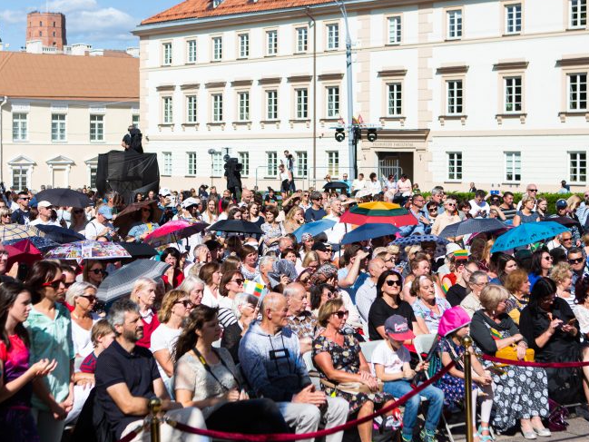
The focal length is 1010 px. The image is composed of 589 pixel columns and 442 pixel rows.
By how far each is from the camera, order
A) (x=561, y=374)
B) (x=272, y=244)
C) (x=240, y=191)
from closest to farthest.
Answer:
(x=561, y=374) → (x=272, y=244) → (x=240, y=191)

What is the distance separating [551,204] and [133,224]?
24861 millimetres

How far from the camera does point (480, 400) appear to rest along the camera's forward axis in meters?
9.65

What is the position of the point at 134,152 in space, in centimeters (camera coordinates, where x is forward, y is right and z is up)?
(2564, -403, 174)

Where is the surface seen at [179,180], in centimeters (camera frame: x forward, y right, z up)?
(6113, -695, 246)

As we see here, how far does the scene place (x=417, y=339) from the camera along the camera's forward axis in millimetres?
10307

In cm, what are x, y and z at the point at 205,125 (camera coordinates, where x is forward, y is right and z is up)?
(5957, -522, 560)

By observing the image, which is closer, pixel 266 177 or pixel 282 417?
pixel 282 417

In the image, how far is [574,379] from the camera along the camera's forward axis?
1057 centimetres

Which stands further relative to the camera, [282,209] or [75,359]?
[282,209]

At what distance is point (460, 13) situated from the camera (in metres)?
48.4

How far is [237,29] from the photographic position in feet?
189

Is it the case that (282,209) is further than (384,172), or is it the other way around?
(384,172)

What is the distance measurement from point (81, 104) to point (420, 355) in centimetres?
6579

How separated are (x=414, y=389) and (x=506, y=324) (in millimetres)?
2060

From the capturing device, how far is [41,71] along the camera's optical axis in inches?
2905

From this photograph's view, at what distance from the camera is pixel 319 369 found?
9092mm

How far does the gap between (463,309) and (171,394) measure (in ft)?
11.2

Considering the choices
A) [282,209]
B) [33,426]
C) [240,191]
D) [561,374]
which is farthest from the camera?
[240,191]

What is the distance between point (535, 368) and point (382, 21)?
42.6m

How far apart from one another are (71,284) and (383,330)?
3039 millimetres

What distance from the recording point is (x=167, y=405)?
7458 millimetres

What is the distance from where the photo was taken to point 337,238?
19100 mm
